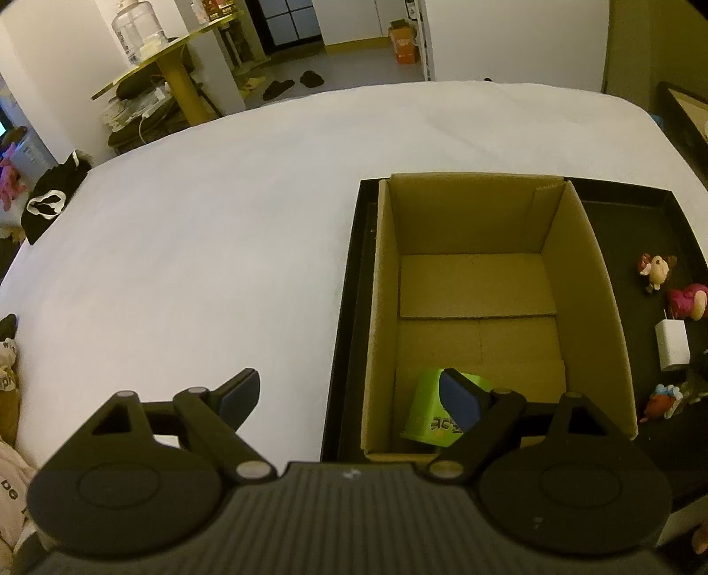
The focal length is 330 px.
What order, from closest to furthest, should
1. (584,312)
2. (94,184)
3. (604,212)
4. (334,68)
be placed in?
(584,312)
(604,212)
(94,184)
(334,68)

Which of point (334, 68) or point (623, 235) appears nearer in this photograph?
point (623, 235)

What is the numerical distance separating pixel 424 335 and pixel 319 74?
214.9 cm

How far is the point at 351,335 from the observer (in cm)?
27.1

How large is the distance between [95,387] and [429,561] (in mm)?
439

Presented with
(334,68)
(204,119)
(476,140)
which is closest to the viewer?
(476,140)

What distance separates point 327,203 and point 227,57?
2.794m

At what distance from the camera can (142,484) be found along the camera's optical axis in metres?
0.047

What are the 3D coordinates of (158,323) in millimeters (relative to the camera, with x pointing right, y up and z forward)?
(-225, -33, 339)

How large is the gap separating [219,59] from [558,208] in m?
1.832

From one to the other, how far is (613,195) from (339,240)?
1.076 feet

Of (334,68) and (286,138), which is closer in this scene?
(286,138)

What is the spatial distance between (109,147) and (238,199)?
1.338 meters

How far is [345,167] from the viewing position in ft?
1.370

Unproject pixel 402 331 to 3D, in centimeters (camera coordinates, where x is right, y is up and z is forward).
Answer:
(4.2, -2.9, 26.1)

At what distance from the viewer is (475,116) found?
43.8 cm

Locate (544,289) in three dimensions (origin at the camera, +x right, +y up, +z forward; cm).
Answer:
(16.6, 0.6, 24.8)

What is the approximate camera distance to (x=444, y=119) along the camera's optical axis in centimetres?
44.6

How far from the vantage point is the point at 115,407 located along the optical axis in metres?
0.074

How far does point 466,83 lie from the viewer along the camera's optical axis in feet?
1.681

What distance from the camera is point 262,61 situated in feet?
7.642

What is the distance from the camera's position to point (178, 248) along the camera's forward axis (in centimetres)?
40.5

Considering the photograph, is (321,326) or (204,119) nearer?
(321,326)
